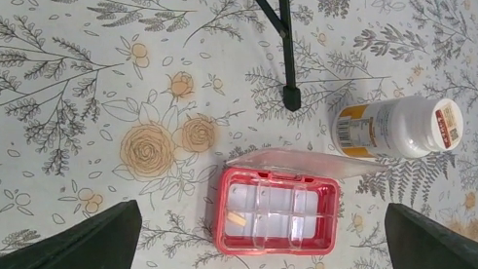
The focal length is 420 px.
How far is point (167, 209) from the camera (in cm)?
30.9
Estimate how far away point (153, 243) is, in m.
0.303
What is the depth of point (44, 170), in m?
0.267
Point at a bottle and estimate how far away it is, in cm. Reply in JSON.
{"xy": [409, 126], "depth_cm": 31.5}
